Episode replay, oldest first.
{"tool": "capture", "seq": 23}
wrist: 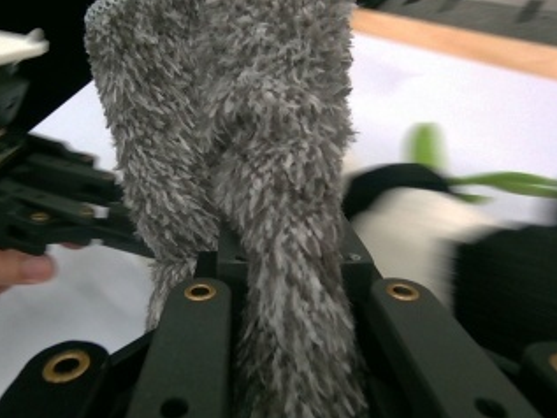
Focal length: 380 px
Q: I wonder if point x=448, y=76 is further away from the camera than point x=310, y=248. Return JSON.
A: {"result": true}
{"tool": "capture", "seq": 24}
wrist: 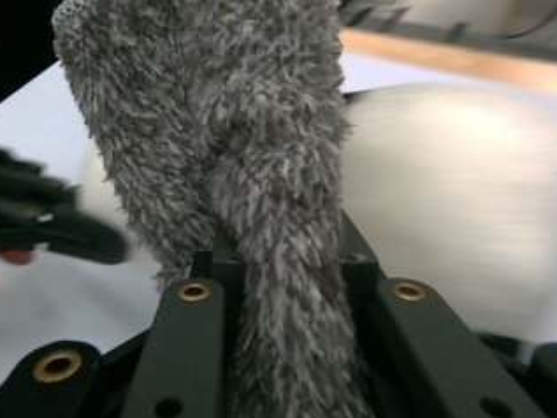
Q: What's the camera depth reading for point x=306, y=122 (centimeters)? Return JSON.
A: {"result_cm": 7.6}
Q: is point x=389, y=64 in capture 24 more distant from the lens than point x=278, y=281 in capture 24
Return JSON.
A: {"result": true}
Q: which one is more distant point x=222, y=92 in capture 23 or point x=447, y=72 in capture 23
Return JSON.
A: {"result": "point x=447, y=72 in capture 23"}
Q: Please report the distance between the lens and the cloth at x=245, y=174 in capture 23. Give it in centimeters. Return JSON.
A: {"result_cm": 8.1}
